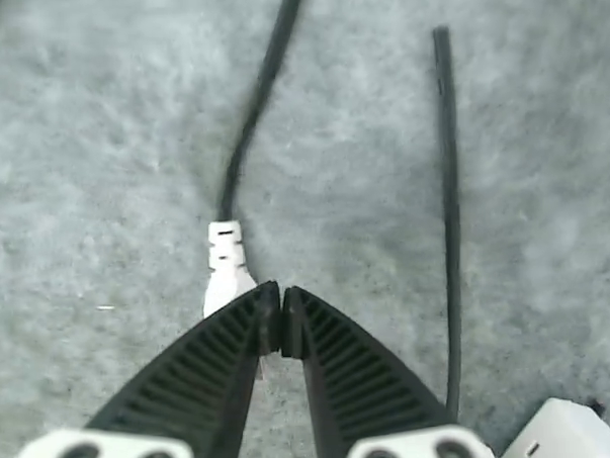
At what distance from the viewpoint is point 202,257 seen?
146 millimetres

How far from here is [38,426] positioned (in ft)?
0.528

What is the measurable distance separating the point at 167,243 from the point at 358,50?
82 mm

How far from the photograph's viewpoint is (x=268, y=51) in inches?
5.04

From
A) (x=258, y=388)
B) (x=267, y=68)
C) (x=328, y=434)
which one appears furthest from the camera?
(x=258, y=388)

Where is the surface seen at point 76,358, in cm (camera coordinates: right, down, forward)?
(-7.6, 4.3, 15.4)

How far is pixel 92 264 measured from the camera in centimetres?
14.4

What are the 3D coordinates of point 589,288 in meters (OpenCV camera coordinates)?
(0.099, 0.021, 0.157)

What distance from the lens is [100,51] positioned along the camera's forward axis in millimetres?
126

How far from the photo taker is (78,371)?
0.510ft

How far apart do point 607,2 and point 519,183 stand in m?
0.057

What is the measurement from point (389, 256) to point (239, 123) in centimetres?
6.4

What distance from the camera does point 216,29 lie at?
0.126m

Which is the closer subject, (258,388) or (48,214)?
(48,214)

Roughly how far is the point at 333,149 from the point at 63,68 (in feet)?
0.256

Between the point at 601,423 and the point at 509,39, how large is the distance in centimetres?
13.5

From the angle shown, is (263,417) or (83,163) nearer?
(83,163)

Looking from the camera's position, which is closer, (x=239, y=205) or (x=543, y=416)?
(x=239, y=205)

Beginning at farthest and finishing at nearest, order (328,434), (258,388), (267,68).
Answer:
(258,388), (267,68), (328,434)

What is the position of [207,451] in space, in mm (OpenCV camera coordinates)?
(-16, 37, 76)

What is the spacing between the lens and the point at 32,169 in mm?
134

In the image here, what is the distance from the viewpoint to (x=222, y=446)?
3.28 inches

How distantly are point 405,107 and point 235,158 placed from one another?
5.3cm
